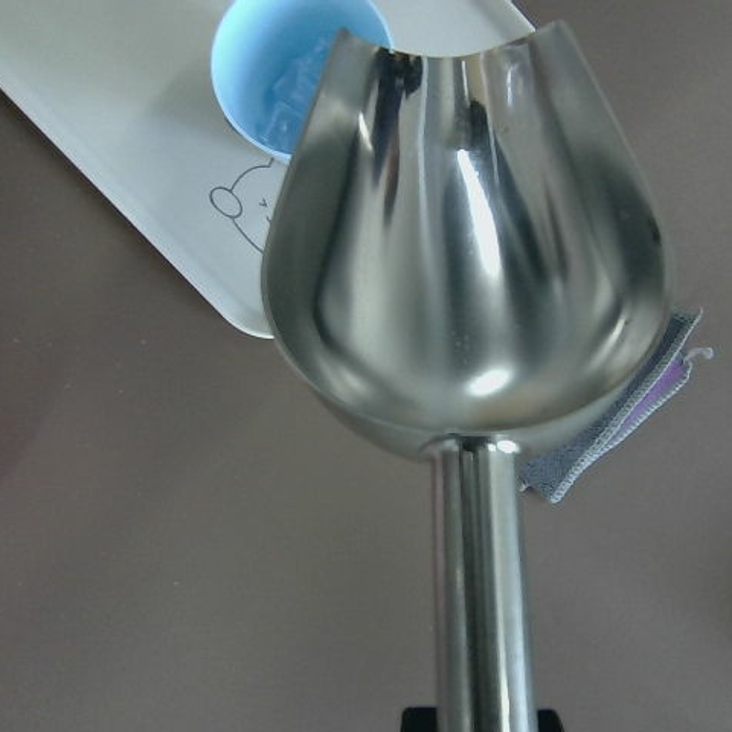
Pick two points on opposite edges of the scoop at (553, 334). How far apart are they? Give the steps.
Real size: about 6.6 cm
Endpoints: (343, 421), (668, 288)
Size in pixels = sqrt((668 - 343)^2 + (421 - 288)^2) = 351 px
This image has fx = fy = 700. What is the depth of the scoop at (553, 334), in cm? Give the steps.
Depth = focal length * real size / size in pixels = 700 * 6.6 / 351 = 13.2 cm
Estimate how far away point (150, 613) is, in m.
0.384
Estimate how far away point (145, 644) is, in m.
0.385
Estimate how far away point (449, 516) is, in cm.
10.6
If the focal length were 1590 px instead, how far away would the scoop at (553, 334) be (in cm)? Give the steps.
Depth = focal length * real size / size in pixels = 1590 * 6.6 / 351 = 29.9 cm
